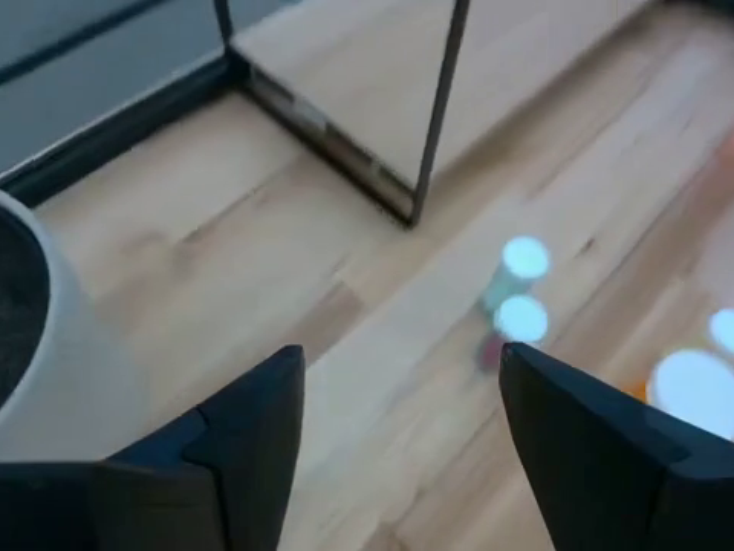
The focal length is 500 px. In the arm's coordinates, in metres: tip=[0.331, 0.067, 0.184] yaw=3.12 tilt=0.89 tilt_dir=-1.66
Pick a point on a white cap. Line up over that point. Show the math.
White cap: pixel (696, 387)
Spot straight below the gripper: (344, 496)
Error right in the picture: about 0.172 m
Error up in the picture: about 0.041 m
Picture right, in the arm's axes = (cos(yaw), sin(yaw)) = (cos(3.12), sin(3.12)) = (-1.000, 0.022)
Picture up, in the arm's axes = (-sin(yaw), cos(yaw)) = (-0.022, -1.000)
Move = error right * picture right + error up * picture up = 0.172 * (-1.000, 0.022) + 0.041 * (-0.022, -1.000) = (-0.173, -0.037) m
Goal = tip + move = (0.331, 0.067) + (-0.173, -0.037) = (0.158, 0.030) m
Distance to move = sqrt((-0.173)^2 + (-0.037)^2) = 0.177 m
Lined up before moving (within 0.02 m)? 0.177 >= 0.02, so no
